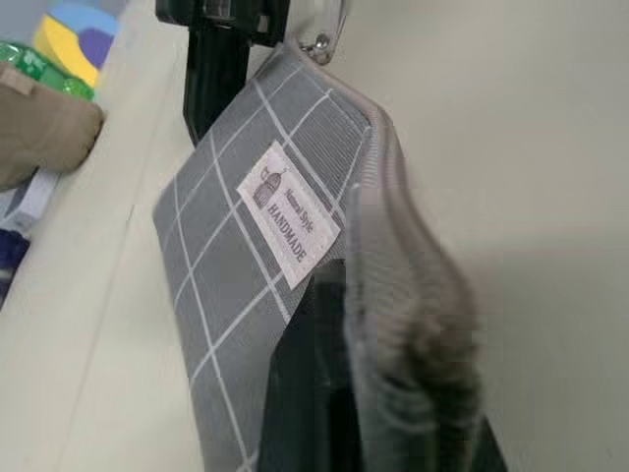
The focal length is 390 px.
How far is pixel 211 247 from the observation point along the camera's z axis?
0.167m

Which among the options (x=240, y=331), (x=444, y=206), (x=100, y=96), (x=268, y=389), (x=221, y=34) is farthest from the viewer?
(x=100, y=96)

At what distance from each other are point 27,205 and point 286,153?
1.723 feet

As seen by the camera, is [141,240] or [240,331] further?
[141,240]

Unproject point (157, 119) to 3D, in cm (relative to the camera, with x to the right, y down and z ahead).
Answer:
(-13.7, -10.5, 34.4)

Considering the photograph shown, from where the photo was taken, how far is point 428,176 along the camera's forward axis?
11.7 centimetres

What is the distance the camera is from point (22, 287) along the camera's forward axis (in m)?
0.445

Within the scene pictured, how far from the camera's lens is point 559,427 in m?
0.077

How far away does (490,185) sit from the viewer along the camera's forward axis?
107 millimetres

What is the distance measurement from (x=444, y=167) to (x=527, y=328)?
5.2 cm

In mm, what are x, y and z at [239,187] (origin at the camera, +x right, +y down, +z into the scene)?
(-31, -21, 164)

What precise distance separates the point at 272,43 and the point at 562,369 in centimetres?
18.4

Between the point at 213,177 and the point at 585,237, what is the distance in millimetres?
148

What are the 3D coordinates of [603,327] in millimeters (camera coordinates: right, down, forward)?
(60, 19, 78)

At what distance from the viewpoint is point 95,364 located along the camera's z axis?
0.239 meters

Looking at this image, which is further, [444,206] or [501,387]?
[444,206]

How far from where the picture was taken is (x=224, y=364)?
13.3 cm

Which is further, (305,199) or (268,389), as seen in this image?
(305,199)

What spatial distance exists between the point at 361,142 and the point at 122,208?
25.9 cm

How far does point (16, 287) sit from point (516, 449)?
55.9 cm

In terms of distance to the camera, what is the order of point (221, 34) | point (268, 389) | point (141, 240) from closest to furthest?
point (268, 389) → point (221, 34) → point (141, 240)

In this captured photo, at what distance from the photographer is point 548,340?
84mm

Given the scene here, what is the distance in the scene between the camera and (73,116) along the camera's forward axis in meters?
0.456
